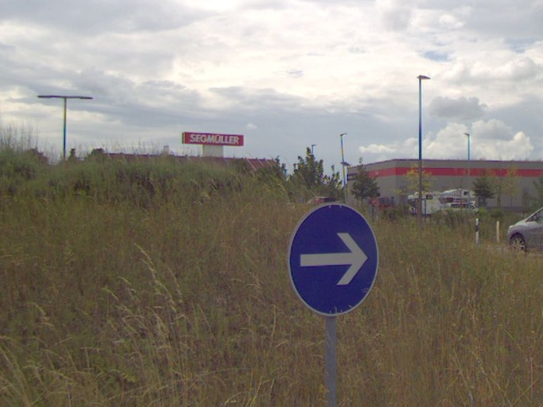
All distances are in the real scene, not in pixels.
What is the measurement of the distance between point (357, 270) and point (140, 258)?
3.26 meters

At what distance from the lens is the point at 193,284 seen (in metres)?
6.63

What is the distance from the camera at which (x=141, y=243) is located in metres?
7.36

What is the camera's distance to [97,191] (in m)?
8.70

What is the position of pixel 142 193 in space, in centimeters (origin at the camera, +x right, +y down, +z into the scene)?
(-170, -14, 1004)

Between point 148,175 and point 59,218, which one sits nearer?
point 59,218

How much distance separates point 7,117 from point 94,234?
6338mm

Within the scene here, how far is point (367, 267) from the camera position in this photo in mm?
4233

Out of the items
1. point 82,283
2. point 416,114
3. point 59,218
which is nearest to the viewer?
point 82,283

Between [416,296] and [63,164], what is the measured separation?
586 cm

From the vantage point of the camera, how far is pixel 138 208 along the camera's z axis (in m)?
9.10

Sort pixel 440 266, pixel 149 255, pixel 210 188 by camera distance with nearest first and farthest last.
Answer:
pixel 149 255, pixel 440 266, pixel 210 188

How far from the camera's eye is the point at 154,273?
5874mm

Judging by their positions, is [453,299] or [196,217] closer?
[453,299]

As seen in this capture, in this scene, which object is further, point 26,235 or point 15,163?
point 15,163

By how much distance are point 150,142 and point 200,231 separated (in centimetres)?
362

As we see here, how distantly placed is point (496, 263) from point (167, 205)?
191 inches

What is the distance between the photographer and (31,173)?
33.5 feet

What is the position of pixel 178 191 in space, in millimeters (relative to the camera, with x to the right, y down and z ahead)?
(-1182, -164, 9622)

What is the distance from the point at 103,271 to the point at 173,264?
795 mm

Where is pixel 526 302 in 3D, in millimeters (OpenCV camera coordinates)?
(2934, 1100, 8431)

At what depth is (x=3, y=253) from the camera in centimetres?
650

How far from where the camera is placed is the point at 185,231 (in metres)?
7.98
